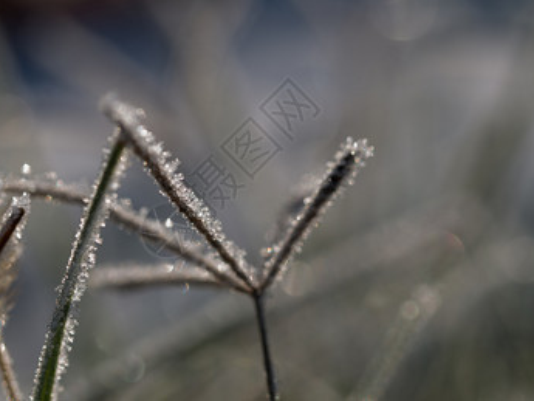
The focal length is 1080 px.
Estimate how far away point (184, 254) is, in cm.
15.2
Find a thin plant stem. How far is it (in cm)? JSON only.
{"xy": [132, 225], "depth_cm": 14.7}
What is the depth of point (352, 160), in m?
0.14
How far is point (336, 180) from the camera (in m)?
0.14
